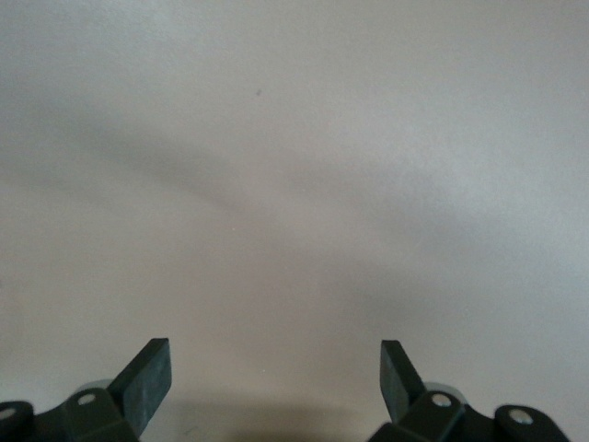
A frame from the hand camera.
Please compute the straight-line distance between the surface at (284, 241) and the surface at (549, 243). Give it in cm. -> 27.2
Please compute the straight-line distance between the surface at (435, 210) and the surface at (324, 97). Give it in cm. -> 15.0
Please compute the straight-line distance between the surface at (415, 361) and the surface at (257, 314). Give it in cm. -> 18.9
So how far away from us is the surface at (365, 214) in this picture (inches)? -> 13.3
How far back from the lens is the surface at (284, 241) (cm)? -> 34.2
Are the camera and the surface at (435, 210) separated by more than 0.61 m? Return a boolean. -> false
